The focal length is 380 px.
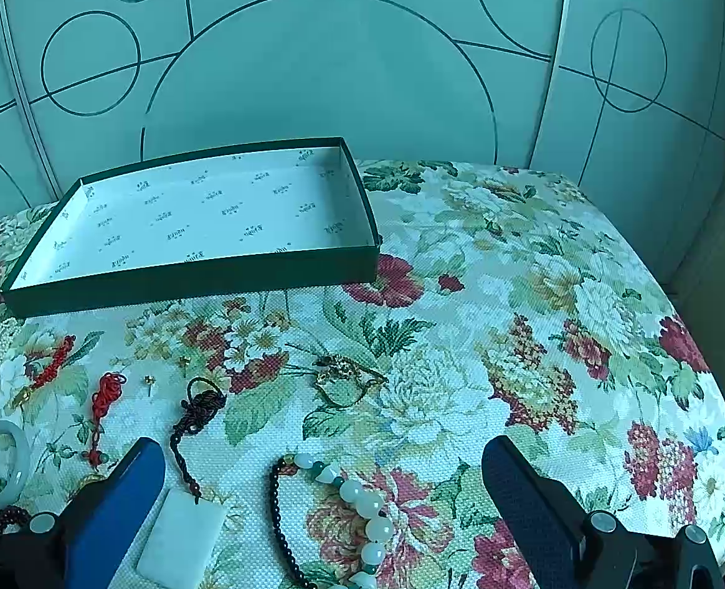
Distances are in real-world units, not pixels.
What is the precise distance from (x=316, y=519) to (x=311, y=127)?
438mm

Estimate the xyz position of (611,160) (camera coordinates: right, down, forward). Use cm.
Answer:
(46.3, -25.7, 56.9)

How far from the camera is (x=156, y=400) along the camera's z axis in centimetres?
20.9

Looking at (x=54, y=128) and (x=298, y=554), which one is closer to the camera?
(x=298, y=554)

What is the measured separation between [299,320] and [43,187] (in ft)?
1.640

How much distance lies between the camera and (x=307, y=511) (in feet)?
0.561

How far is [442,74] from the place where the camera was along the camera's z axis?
1.400 feet

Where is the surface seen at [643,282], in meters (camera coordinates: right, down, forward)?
(0.303, -0.021, 0.332)

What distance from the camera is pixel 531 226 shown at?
14.70 inches

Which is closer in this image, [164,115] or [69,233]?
[69,233]

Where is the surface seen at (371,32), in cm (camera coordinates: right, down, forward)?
(1.9, -31.3, 37.9)

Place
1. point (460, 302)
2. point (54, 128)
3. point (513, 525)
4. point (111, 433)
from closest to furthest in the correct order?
1. point (513, 525)
2. point (111, 433)
3. point (460, 302)
4. point (54, 128)

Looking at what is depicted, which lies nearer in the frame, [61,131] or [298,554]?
[298,554]

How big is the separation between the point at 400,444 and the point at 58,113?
1.843ft

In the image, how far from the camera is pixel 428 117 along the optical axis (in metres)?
0.468

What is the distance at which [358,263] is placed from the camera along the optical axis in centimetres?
27.7

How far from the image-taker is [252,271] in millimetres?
266

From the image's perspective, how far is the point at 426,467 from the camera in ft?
0.632

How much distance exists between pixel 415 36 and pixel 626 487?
1.608 ft

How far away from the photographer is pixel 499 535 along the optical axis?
0.164m

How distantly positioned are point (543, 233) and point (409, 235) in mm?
149

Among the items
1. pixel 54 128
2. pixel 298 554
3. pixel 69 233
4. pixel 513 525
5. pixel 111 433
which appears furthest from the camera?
pixel 54 128

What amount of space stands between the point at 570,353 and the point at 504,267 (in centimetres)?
9.7
